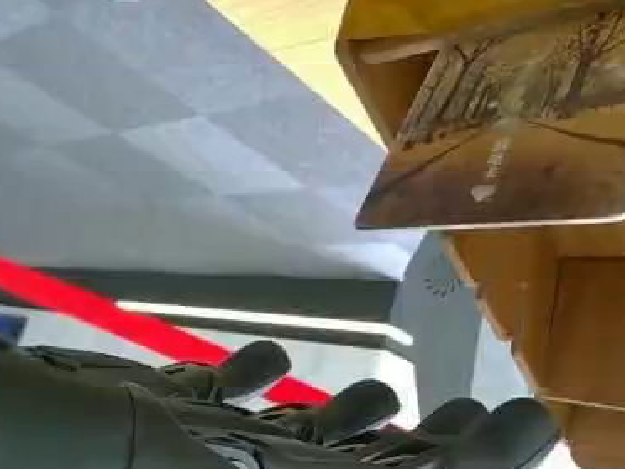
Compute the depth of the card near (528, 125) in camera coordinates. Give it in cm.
about 12.4 centimeters
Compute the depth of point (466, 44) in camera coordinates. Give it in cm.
about 15.3 centimeters
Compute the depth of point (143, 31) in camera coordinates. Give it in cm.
about 193.9 centimeters
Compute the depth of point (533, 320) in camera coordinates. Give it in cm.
about 23.5 centimeters
